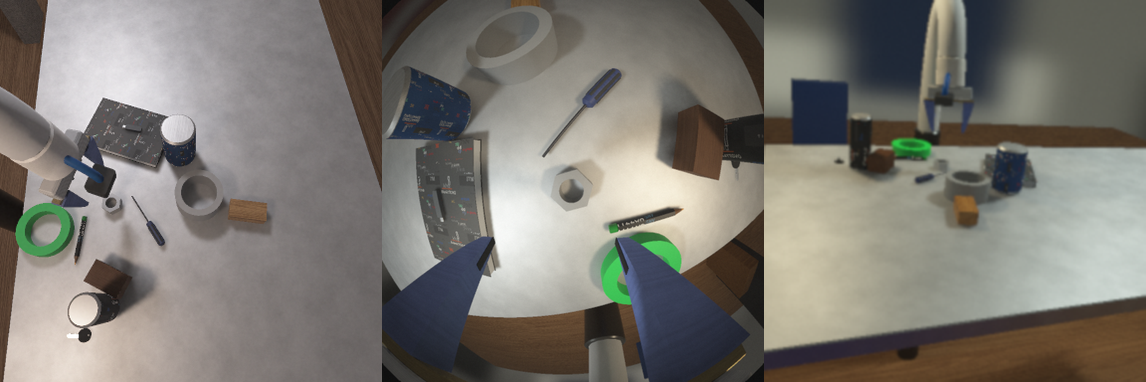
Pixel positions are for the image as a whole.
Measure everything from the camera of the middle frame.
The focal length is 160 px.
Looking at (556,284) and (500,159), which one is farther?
(556,284)

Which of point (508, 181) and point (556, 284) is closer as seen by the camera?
point (508, 181)

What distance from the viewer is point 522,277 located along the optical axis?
209 mm

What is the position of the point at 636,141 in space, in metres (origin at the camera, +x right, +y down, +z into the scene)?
(0.071, -0.056, 0.165)

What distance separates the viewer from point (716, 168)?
12.4 centimetres

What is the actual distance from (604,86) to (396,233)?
54.7cm

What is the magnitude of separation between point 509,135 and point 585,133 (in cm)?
8.7

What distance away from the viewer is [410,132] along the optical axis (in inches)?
3.49

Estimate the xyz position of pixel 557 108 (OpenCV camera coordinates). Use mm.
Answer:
(-17, -91, 161)

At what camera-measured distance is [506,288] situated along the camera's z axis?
21.7 cm

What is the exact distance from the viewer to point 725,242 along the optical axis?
0.19m

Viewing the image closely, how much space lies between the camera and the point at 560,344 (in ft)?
5.31

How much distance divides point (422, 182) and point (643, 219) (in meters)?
0.32

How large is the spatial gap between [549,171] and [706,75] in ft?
0.91

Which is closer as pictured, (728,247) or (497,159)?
(497,159)

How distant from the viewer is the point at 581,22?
5.19 inches

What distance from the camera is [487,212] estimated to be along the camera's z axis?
0.623 ft
